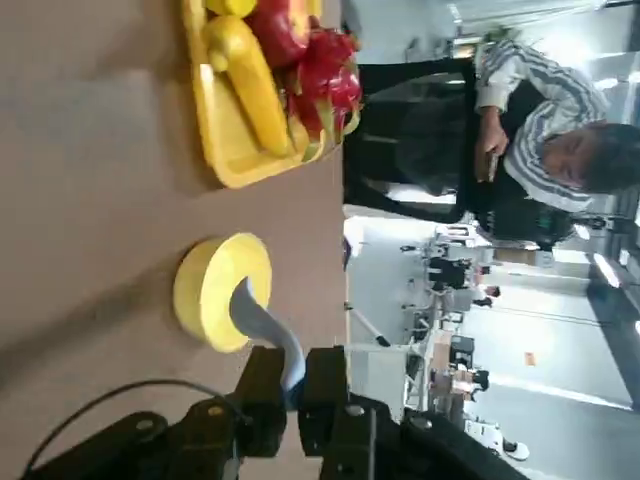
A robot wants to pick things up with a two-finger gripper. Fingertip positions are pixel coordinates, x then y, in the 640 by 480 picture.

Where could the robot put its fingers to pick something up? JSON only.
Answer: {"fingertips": [[123, 401], [125, 370]]}

